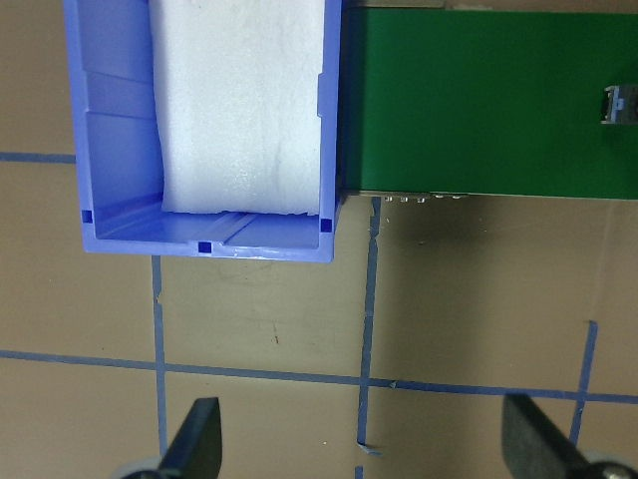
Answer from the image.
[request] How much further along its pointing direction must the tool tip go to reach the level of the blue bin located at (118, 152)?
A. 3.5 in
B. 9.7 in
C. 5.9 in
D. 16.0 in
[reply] B
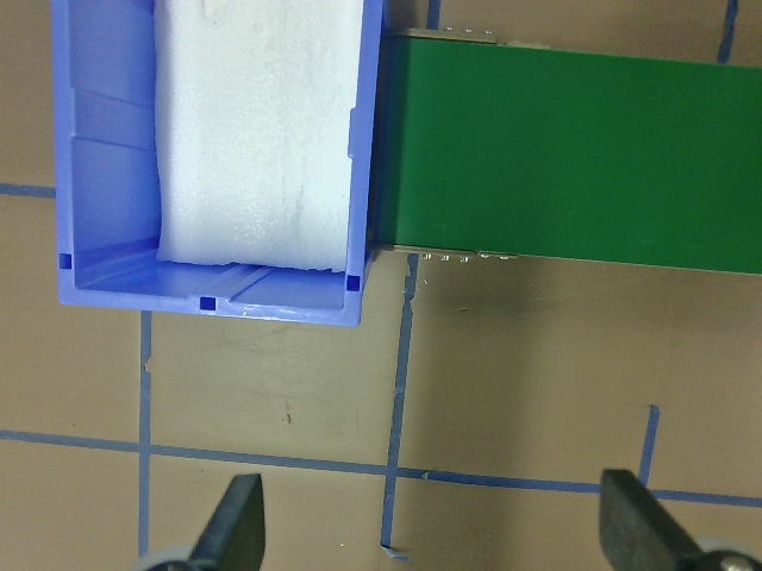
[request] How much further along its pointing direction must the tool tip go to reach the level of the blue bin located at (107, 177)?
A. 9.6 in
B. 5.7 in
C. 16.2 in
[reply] A
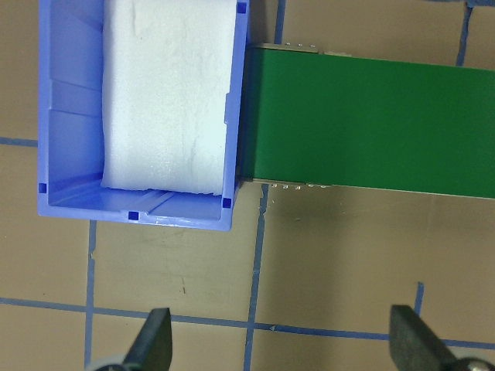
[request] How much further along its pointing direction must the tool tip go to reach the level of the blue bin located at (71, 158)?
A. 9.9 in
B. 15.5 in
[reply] A
